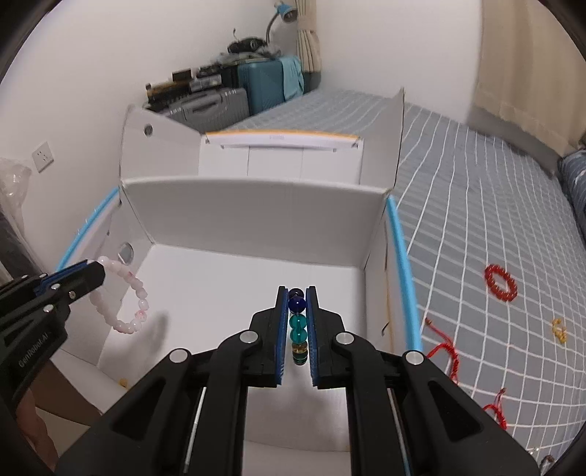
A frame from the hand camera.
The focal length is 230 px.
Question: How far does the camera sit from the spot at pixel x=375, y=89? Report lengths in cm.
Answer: About 95.8 cm.

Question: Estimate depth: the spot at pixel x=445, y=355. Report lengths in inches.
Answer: About 7.6 in.

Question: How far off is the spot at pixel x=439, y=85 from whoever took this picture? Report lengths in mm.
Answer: About 738 mm.

